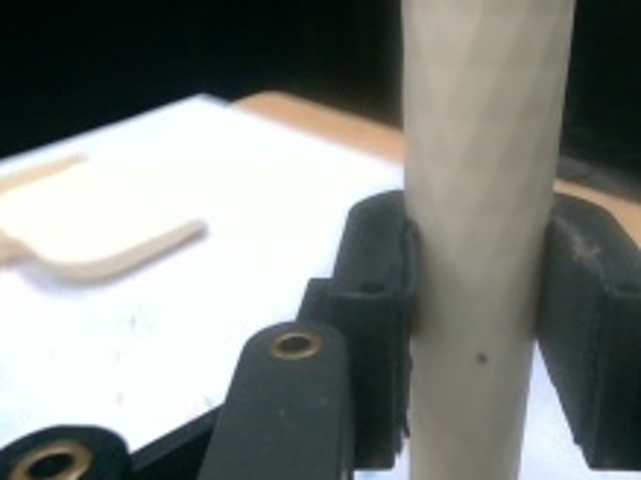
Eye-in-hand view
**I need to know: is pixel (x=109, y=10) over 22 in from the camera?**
yes

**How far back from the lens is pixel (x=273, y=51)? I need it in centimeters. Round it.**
164 cm

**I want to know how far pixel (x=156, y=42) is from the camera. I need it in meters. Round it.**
1.41 m

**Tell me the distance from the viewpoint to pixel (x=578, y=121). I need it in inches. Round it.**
80 in

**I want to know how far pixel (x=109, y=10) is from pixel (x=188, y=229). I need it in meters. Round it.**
1.01 m

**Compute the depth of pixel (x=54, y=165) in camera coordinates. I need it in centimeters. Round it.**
58 cm

